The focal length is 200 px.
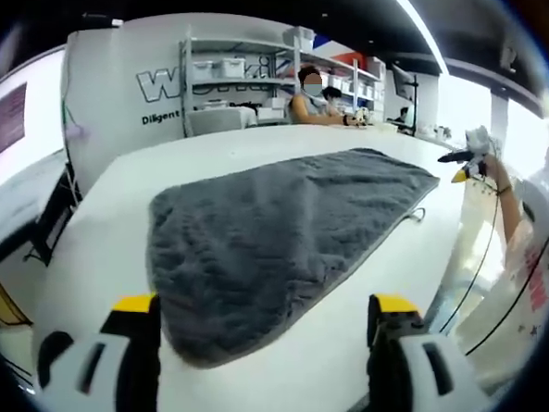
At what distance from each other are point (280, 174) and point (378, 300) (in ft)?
1.012

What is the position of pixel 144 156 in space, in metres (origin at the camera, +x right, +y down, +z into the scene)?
(-0.553, -0.212, 0.679)

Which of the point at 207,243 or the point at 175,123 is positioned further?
the point at 175,123

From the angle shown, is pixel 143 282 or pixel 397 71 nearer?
pixel 143 282

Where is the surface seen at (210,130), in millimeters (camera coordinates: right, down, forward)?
(-478, -571, 1327)

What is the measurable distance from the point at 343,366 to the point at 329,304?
0.060m

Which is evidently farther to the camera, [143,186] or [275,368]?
[143,186]

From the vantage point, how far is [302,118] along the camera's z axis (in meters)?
1.546

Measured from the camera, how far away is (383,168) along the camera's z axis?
17.29 inches

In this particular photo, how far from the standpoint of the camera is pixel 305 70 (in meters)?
1.537

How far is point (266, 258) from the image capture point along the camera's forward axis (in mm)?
185

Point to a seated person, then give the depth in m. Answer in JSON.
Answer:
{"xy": [310, 97], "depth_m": 1.646}

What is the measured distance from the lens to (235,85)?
8.188 feet

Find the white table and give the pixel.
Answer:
(102, 227)

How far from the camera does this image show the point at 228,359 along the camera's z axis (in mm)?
104

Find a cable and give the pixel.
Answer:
[481, 263]

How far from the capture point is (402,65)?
11.619 ft

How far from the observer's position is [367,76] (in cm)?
339.0

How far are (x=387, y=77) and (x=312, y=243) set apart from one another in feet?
20.351

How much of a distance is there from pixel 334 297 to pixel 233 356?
10.1cm
